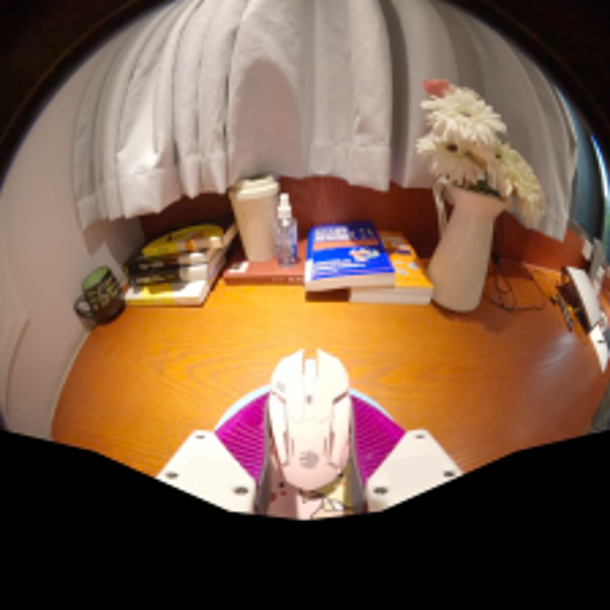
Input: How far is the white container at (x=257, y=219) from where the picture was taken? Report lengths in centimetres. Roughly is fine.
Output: 40 cm.
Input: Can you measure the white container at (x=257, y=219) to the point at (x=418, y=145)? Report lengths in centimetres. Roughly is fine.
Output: 29 cm.
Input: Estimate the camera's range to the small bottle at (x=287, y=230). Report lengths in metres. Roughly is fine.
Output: 0.39 m.
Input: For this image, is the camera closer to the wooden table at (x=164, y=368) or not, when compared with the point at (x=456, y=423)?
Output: No.
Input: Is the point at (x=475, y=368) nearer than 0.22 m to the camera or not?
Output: No.
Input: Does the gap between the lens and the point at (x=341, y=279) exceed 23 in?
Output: No.
